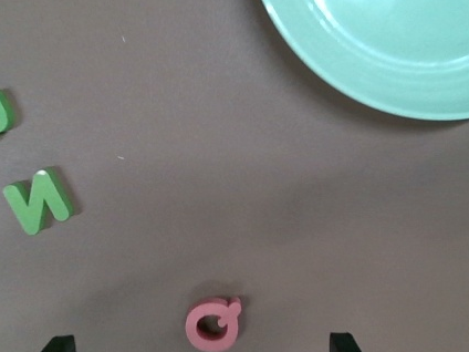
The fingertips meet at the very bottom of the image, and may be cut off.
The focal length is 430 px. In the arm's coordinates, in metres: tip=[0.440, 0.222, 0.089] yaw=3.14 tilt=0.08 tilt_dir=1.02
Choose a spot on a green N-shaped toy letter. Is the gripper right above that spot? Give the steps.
Green N-shaped toy letter: at (48, 194)
Going straight down, the gripper lands at: (218, 256)
Gap right in the image ~ -0.096 m
Gap up in the image ~ 0.041 m
Image right, in the arm's axes = (cos(yaw), sin(yaw)) = (cos(3.14), sin(3.14)) = (-1.000, 0.002)
Image up, in the arm's axes = (-sin(yaw), cos(yaw)) = (-0.002, -1.000)
Move = gap right * image right + gap up * image up = -0.096 * (-1.000, 0.002) + 0.041 * (-0.002, -1.000) = (0.096, -0.041) m
New position = tip + move = (0.440, 0.222) + (0.096, -0.041) = (0.536, 0.181) m
Distance to move = sqrt(0.096**2 + (-0.041)**2) = 0.104 m
Lined up (within 0.02 m)? 0.104 >= 0.02, so no
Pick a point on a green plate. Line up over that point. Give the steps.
Green plate: at (431, 18)
Going straight down, the gripper lands at: (218, 256)
Gap right in the image ~ 0.114 m
Gap up in the image ~ 0.132 m
Image right, in the arm's axes = (cos(yaw), sin(yaw)) = (cos(3.14), sin(3.14)) = (-1.000, 0.002)
Image up, in the arm's axes = (-sin(yaw), cos(yaw)) = (-0.002, -1.000)
Move = gap right * image right + gap up * image up = 0.114 * (-1.000, 0.002) + 0.132 * (-0.002, -1.000) = (-0.114, -0.132) m
New position = tip + move = (0.440, 0.222) + (-0.114, -0.132) = (0.326, 0.090) m
Distance to move = sqrt((-0.114)**2 + (-0.132)**2) = 0.174 m
Lined up to begin with (within 0.02 m)? 0.174 >= 0.02, so no
